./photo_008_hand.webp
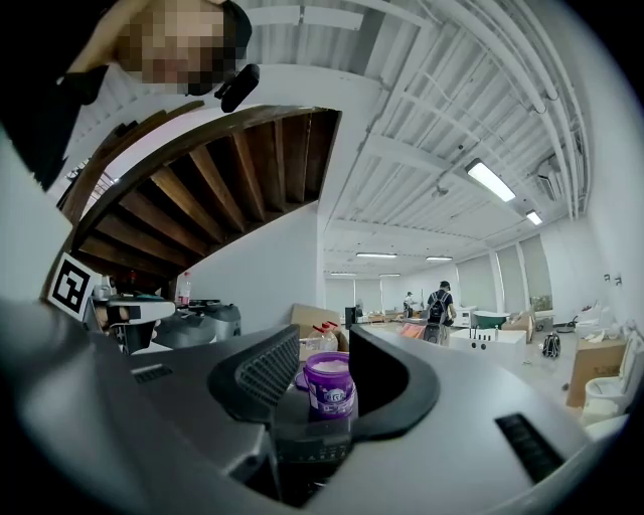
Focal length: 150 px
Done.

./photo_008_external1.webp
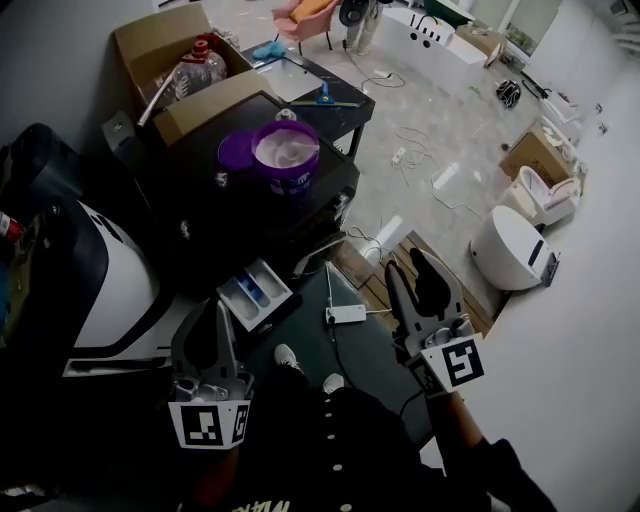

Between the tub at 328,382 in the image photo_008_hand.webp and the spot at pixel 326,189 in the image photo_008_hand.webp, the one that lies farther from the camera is the spot at pixel 326,189 in the image photo_008_hand.webp.
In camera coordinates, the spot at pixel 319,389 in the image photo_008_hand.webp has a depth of 0.33 metres.
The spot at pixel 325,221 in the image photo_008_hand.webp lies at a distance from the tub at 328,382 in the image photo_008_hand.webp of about 2.19 metres.
